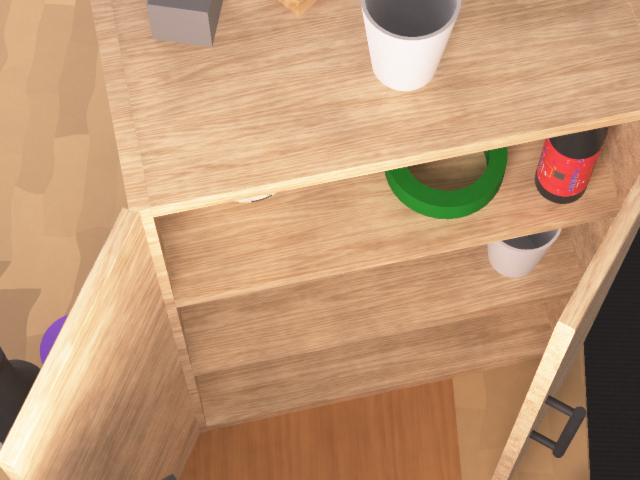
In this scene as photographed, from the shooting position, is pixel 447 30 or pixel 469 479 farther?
pixel 469 479

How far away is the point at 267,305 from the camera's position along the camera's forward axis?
137.7 cm

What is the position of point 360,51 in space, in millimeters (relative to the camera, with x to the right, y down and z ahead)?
(31, -146, 1077)

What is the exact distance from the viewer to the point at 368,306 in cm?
137.6

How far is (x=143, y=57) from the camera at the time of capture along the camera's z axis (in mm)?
1075

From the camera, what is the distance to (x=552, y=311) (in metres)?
1.539

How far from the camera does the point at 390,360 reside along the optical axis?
154.3 cm

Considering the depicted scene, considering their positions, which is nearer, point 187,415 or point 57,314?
point 187,415

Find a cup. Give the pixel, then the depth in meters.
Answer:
(403, 53), 1.000 meters

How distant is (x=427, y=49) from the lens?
3.274ft

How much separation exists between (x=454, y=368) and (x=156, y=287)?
502 mm

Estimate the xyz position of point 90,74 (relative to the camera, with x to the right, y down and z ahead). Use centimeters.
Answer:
(-28.3, -20.4, 171.9)

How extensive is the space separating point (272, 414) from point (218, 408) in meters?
0.059

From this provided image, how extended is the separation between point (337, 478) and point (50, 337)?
361mm

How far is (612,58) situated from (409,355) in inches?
21.93

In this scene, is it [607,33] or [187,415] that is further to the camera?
[187,415]

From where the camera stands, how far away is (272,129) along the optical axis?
1048 mm

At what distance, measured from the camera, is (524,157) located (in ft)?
4.074
